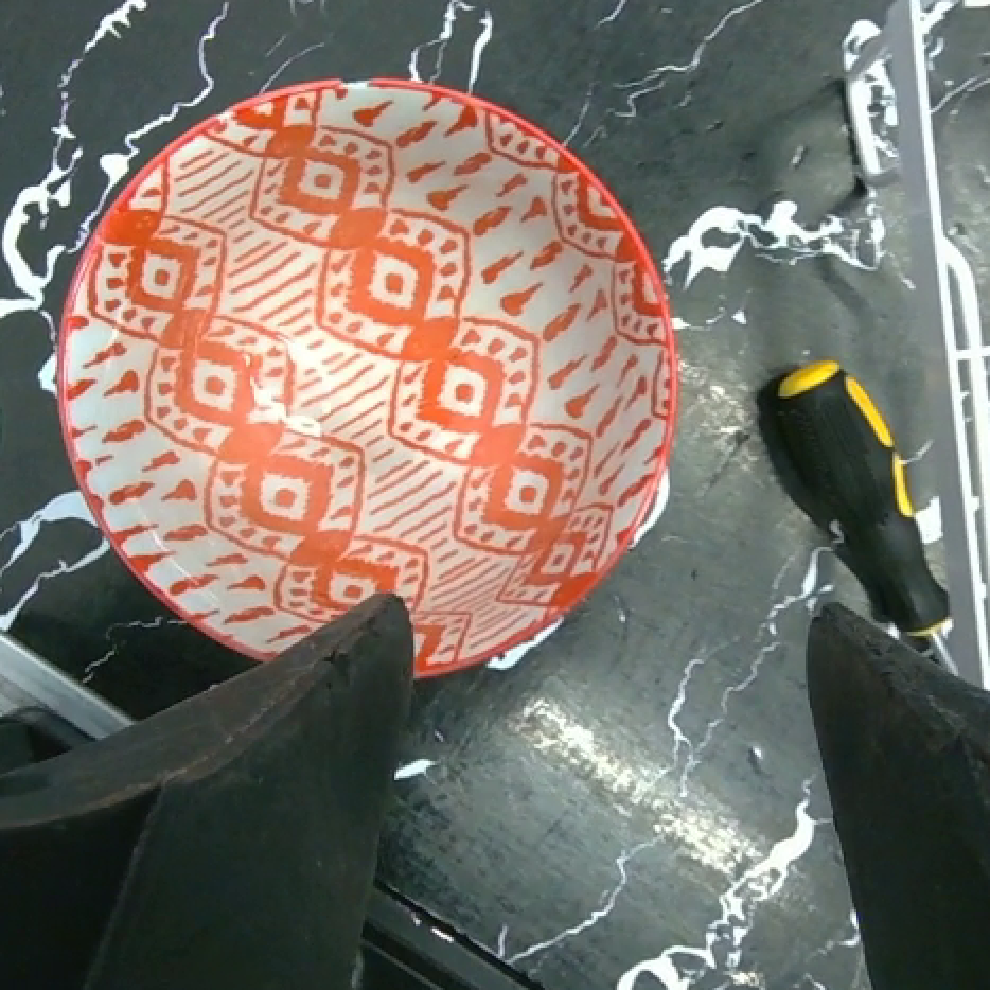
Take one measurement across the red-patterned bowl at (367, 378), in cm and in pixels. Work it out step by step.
Physical span ~ 11.7 cm
Edge pixels: (60, 337), (677, 409)
Apparent span = sqrt((677 - 60)**2 + (409 - 337)**2) = 621 px
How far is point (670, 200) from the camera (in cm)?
26.0
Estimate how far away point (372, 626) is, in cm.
13.0
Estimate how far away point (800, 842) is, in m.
0.28
